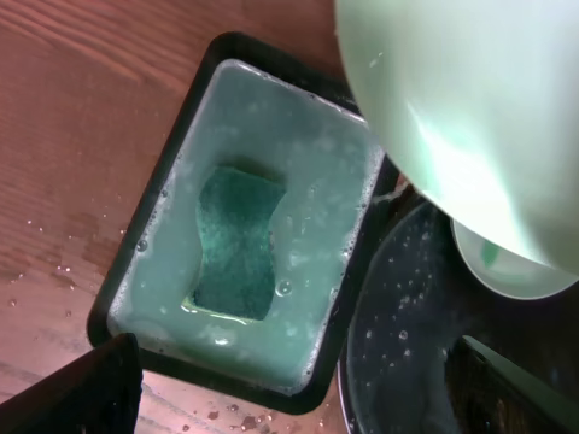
Is the point at 153,181 at a shallower depth than the point at 452,27? Answer yes or no.
Answer: No.
Please identify which of the point at 410,106 and the point at 356,107 is nearest the camera.
Answer: point at 410,106
For this image, determine the depth of the green sponge located at 238,241. Answer in centimeters. Roughly is fine.
Answer: 32
Q: distance between the green sponge located at 238,241 and the point at 356,107 in centimeters? Roughly is fine.
Answer: 17
Say the depth of the point at 496,263. Answer in centimeters. Roughly is fine.
Answer: 39
Which of the point at 83,37 or the point at 423,110 is the shorter distance from the camera?
Answer: point at 423,110
How far is the point at 423,110 to the point at 452,27 in centimeters? Roughly is fine.
Answer: 4
